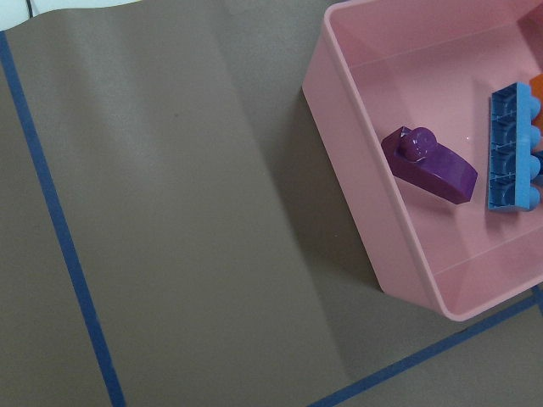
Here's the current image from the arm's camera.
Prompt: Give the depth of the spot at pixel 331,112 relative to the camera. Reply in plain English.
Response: The spot at pixel 331,112 sits 33.3 centimeters from the camera.

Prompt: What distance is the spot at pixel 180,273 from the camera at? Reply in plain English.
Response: The spot at pixel 180,273 is at a depth of 33.8 centimeters.

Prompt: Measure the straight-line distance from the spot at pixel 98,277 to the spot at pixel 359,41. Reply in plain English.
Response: The spot at pixel 98,277 and the spot at pixel 359,41 are 30.3 centimeters apart.

